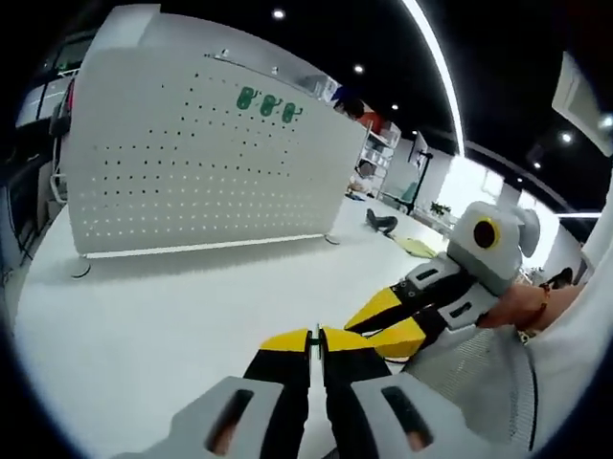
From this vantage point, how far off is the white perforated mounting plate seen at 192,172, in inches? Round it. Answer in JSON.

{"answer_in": 12}

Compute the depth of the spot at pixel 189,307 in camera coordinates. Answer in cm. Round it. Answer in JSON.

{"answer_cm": 25}

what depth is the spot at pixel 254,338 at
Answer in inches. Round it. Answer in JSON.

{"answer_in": 10}

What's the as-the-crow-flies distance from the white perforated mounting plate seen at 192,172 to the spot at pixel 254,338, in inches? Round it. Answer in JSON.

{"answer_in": 11}

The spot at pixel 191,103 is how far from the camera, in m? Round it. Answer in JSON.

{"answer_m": 0.23}

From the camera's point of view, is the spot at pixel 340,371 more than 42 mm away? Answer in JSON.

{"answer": true}

